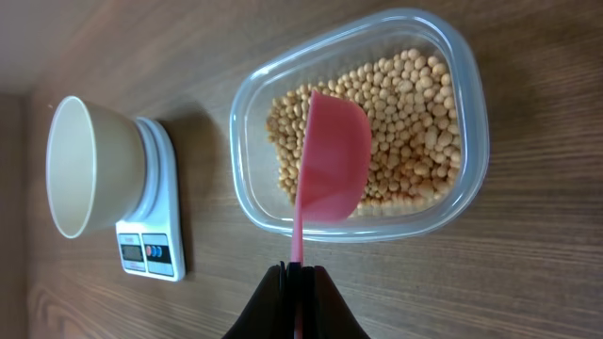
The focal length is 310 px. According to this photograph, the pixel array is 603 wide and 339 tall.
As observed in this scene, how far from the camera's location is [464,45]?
13.8 cm

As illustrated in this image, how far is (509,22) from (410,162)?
4.21 inches

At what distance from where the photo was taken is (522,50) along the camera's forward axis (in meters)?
0.181

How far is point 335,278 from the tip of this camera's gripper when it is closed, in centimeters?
17.6

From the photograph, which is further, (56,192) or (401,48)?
(56,192)

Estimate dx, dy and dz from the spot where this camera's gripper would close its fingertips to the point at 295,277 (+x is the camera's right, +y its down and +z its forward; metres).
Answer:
(-0.001, -0.005, -0.011)

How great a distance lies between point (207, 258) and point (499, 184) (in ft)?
1.012

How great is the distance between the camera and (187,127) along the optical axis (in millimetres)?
391

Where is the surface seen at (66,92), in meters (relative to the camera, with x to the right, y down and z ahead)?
(-0.518, -0.170, 0.675)

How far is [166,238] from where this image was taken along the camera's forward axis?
37.8cm

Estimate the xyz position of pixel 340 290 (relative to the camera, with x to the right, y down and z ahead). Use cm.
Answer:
(3.5, 10.2, 25.5)

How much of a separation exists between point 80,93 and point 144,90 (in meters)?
0.275

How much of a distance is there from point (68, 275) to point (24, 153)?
0.481 m

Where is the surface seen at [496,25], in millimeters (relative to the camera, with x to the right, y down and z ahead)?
(124, -89, 189)

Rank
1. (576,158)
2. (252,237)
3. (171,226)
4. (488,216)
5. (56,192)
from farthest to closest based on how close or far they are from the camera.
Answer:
(56,192)
(171,226)
(252,237)
(488,216)
(576,158)

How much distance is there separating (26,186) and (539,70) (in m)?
1.179

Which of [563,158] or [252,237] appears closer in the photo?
[563,158]

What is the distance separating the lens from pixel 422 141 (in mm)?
176

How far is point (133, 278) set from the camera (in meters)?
0.481

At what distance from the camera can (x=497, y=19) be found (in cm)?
18.8

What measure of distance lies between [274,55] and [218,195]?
0.167m

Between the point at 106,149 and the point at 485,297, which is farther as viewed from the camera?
the point at 106,149

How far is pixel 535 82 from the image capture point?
177mm

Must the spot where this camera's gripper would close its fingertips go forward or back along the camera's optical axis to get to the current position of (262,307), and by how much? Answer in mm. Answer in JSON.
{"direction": "back", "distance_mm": 29}

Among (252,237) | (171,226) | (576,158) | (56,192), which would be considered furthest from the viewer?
(56,192)

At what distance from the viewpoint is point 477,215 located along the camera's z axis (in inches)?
7.68

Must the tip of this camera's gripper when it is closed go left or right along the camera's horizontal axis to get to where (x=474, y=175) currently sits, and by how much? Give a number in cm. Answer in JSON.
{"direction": "right", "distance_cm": 7.8}
